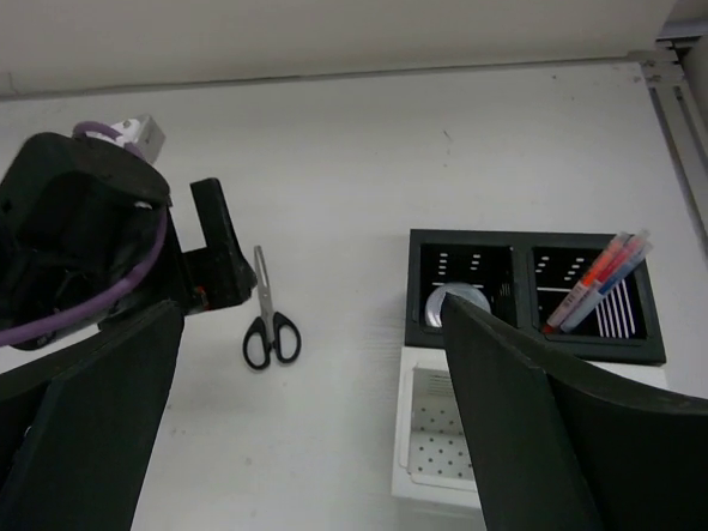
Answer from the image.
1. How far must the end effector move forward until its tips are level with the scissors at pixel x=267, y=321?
Approx. 7.9 inches
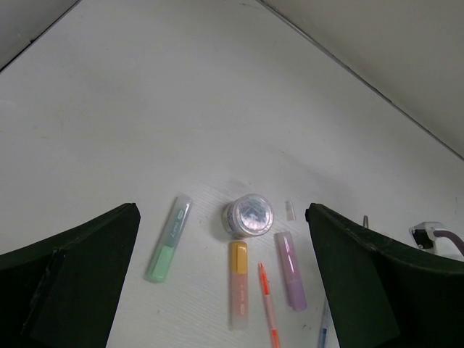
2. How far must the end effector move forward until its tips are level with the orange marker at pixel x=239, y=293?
Approx. 1.6 inches
